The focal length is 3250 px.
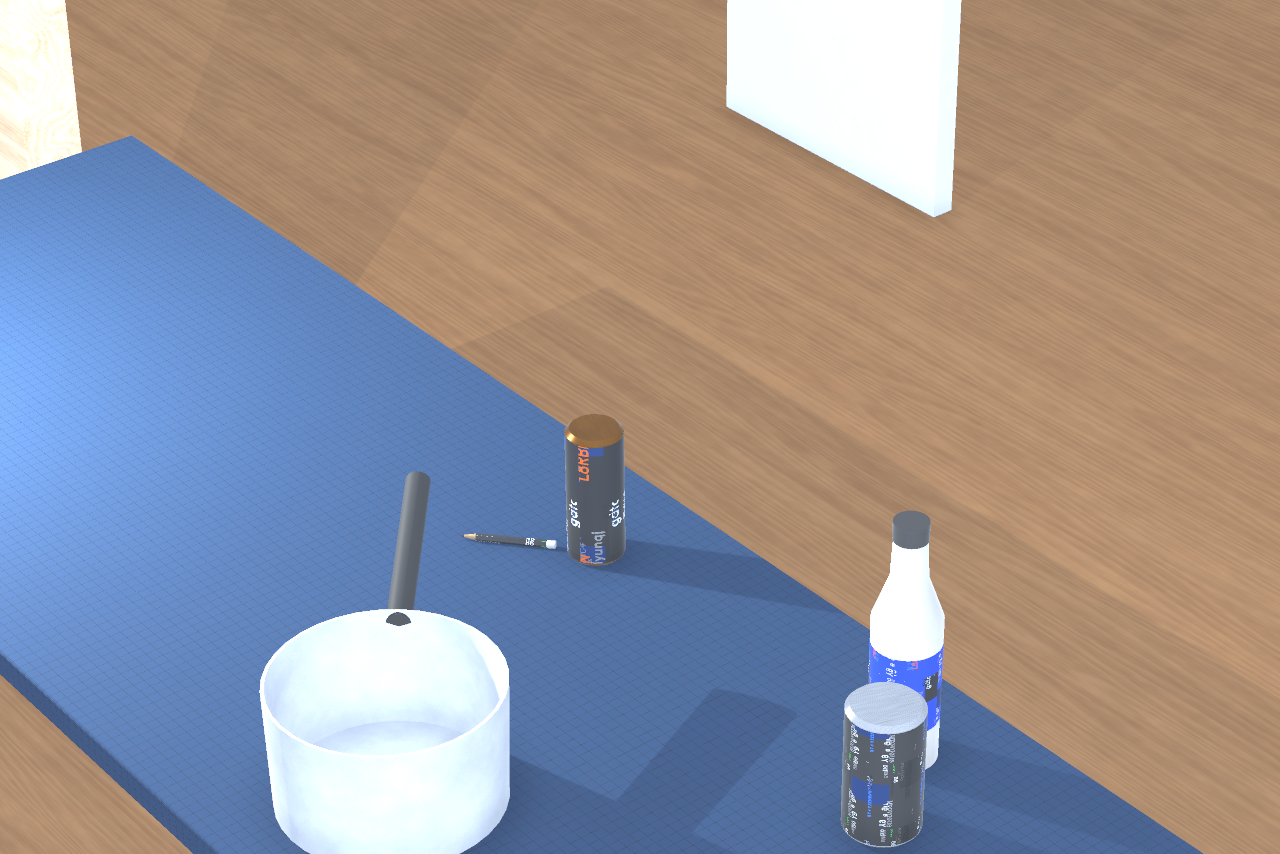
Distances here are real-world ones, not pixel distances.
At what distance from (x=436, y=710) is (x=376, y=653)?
0.240ft

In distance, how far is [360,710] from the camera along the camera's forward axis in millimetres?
2731

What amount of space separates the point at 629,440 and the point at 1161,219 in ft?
3.50

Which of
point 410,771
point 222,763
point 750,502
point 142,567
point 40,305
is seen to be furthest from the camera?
point 750,502

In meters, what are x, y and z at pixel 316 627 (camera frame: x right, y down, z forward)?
(-0.266, 0.165, 2.669)

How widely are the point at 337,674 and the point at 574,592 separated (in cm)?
28.7

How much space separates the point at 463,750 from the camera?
2.55m

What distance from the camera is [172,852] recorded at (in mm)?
3870

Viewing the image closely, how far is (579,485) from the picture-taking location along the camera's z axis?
2.90 m

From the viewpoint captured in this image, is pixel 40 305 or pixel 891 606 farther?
pixel 40 305

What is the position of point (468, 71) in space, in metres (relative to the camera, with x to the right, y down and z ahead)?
(-0.299, -0.620, 5.668)

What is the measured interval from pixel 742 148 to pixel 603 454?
2.59m

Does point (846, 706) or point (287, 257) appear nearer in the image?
point (846, 706)

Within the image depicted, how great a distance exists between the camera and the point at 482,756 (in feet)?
8.44

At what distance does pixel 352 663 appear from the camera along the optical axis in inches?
106.49

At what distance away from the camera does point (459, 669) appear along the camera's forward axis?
2.70 metres

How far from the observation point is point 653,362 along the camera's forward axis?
482.4 centimetres
